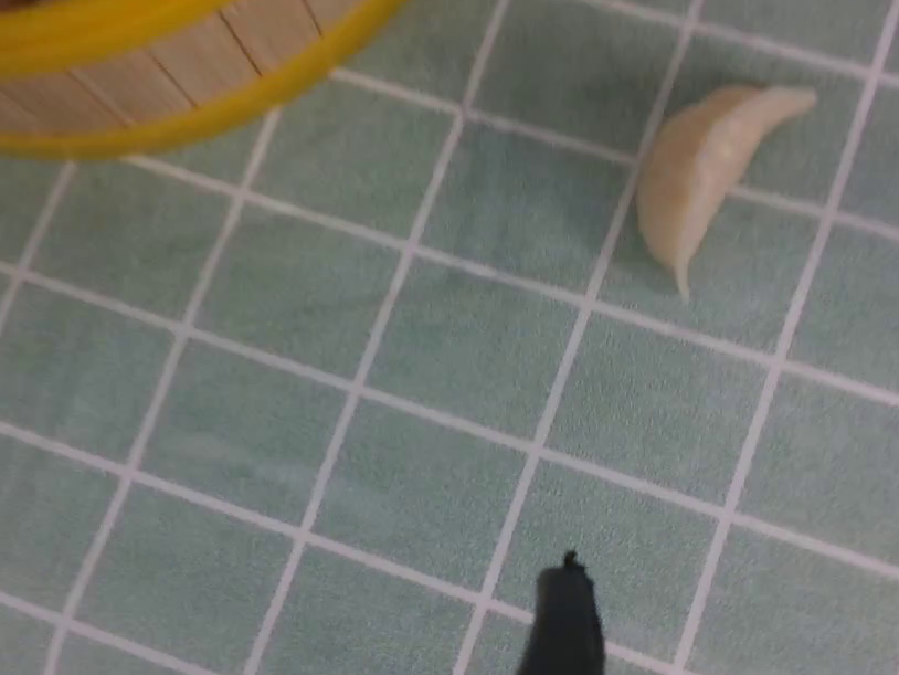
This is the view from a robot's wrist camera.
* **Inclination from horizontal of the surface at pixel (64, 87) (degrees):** 87
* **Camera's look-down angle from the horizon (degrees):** 76
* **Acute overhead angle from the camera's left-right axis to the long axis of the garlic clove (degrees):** 57
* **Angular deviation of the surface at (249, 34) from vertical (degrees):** 6
